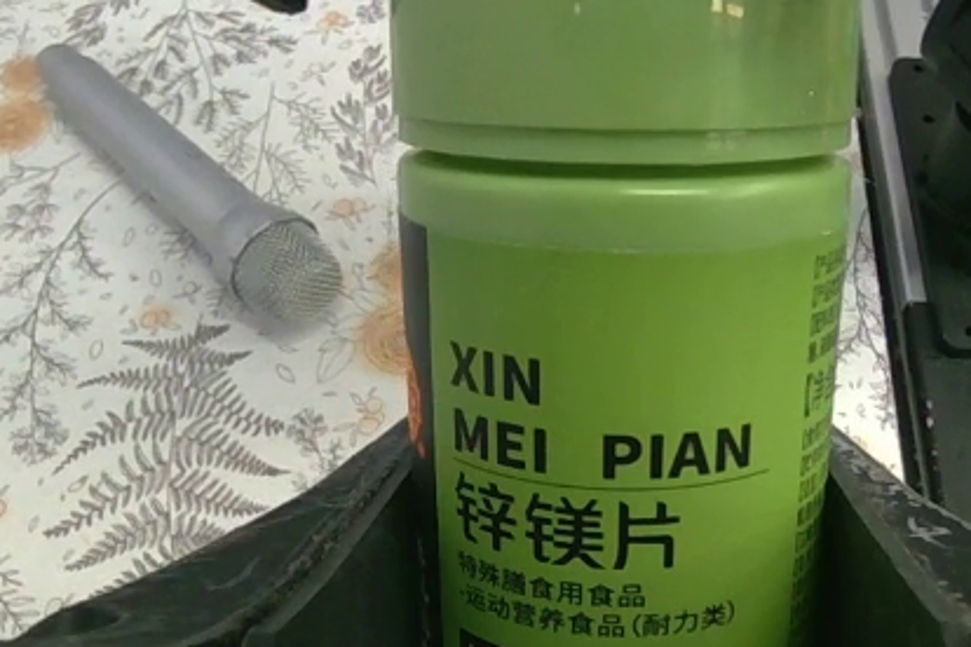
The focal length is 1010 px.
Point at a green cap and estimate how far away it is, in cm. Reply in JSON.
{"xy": [603, 57], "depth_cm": 8.5}
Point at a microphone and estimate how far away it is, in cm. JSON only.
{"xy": [259, 242], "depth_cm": 46.0}
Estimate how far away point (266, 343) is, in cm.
48.3
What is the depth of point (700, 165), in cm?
9.1
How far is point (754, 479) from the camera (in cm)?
10.0
